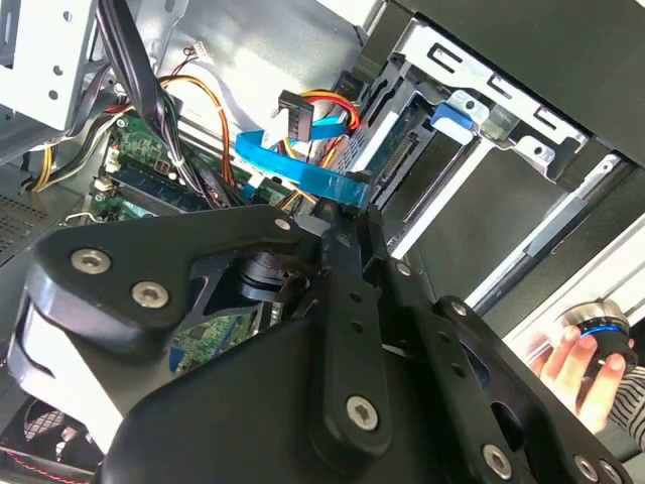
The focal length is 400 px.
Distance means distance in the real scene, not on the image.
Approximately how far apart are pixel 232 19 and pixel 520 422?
0.960ft

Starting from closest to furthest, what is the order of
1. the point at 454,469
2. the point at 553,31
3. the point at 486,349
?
the point at 454,469 → the point at 486,349 → the point at 553,31

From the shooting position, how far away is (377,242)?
13.6 cm

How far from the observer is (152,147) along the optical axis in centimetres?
31.4

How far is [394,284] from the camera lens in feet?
0.383

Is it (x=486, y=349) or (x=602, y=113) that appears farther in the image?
(x=602, y=113)

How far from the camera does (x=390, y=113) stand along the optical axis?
0.167 m

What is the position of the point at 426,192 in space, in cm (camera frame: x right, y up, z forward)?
(4.8, 2.2, 18.0)

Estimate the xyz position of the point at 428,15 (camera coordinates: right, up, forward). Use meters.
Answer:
(0.034, 0.071, 0.125)

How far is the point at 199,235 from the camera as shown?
0.091 meters

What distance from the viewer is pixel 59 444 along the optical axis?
1.045 ft

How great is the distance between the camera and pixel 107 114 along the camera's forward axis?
0.952ft

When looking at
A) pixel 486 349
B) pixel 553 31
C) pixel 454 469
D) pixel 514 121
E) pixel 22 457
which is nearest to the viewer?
pixel 454 469

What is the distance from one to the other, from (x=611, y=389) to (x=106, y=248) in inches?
17.76

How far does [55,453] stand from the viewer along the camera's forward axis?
31.0 cm

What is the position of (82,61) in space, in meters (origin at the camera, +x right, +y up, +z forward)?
(-0.090, 0.068, 0.149)

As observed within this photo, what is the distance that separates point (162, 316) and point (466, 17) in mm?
124

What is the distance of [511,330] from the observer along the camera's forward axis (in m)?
0.192

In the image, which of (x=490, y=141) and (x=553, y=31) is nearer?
(x=553, y=31)

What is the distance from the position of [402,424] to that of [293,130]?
0.132 metres

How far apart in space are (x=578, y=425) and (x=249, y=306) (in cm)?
8.3

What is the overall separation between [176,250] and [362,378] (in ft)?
0.148

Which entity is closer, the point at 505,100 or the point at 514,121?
the point at 505,100
